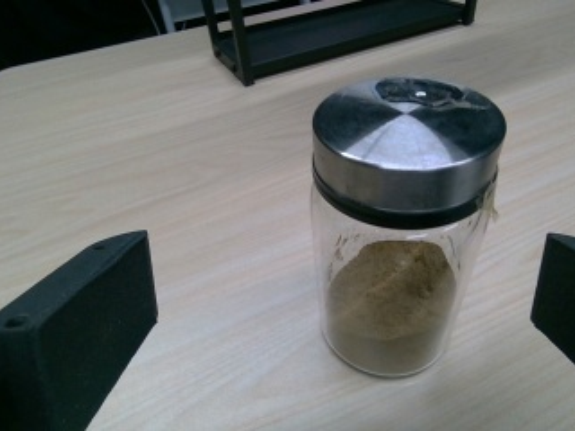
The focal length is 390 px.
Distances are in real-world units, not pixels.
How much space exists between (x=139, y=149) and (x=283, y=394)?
0.736 feet

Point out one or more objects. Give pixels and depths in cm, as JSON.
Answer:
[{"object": "steel-lidded jar", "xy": [403, 223], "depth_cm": 11.0}]

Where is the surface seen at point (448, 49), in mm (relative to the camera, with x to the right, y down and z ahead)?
(171, -176, 403)

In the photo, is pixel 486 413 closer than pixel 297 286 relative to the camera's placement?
Yes

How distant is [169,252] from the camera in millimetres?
229

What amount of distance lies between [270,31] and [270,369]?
1.291 ft

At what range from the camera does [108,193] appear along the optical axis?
0.274 metres

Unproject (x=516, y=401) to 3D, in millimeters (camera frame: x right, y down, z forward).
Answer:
(93, 76, 153)

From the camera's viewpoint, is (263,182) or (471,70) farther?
(471,70)

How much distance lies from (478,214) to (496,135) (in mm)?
24

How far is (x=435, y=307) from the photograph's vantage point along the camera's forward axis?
0.445ft

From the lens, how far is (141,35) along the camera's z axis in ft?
7.072

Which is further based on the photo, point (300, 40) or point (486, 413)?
point (300, 40)

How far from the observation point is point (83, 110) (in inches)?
14.67

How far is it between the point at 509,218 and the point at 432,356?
0.372 feet

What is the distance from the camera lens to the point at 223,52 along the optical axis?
1.304ft

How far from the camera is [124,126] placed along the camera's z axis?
340mm

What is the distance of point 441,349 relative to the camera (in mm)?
162
